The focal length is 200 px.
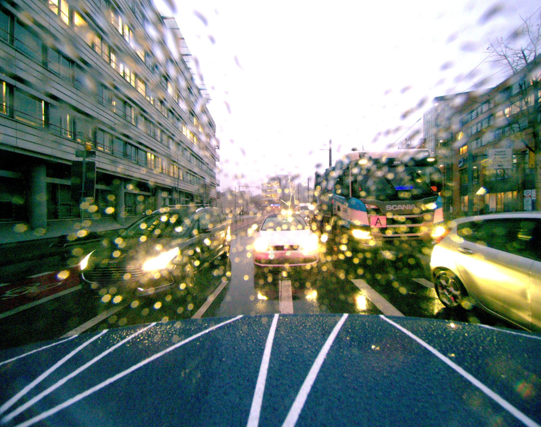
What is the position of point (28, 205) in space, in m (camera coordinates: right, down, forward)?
(-12.37, -0.41, 10.93)

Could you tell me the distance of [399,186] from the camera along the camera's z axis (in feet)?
19.5

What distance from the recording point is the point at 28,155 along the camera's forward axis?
10.2 metres

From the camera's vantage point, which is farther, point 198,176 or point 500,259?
point 198,176

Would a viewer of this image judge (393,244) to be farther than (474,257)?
Yes

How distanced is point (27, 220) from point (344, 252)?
1580 centimetres

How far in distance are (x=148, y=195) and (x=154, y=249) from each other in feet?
68.5

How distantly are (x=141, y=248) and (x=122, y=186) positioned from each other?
1651 cm

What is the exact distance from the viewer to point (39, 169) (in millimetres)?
11018

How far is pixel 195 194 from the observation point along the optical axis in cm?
3492

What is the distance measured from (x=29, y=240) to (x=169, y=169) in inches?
604

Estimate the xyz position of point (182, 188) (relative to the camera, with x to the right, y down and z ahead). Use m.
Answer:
(-11.86, -3.36, 28.13)

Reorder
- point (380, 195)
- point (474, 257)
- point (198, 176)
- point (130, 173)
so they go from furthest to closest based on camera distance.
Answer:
1. point (198, 176)
2. point (130, 173)
3. point (380, 195)
4. point (474, 257)

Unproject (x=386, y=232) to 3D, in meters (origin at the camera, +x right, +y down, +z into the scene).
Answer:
(2.84, 0.46, 4.92)

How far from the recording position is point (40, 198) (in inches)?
436

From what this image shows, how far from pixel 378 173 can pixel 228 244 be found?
18.4 feet

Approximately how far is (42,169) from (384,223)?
53.1 ft

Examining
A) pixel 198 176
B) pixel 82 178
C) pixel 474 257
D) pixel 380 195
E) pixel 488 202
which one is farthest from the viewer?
pixel 488 202

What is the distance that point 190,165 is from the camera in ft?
102

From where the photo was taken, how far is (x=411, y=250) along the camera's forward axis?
499cm

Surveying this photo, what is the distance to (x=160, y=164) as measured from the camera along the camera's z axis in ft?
74.3

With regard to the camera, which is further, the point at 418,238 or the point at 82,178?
the point at 82,178

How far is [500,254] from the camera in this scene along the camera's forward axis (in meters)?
2.59
